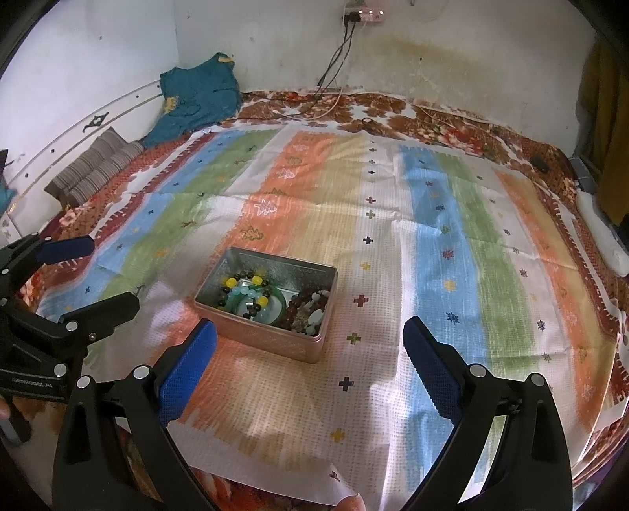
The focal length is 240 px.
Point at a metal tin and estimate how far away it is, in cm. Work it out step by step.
Pixel: (282, 272)
Opposite edges: (252, 346), (277, 255)
Size in pixels = sqrt((277 - 252)^2 + (346 - 255)^2) = 94 px
Physical size: about 10.9 cm
Distance from the camera = focal length * physical size / size in pixels = 240 * 10.9 / 94 = 27.8 cm
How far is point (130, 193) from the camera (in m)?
0.508
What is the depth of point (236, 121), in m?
0.800
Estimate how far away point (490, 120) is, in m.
0.729
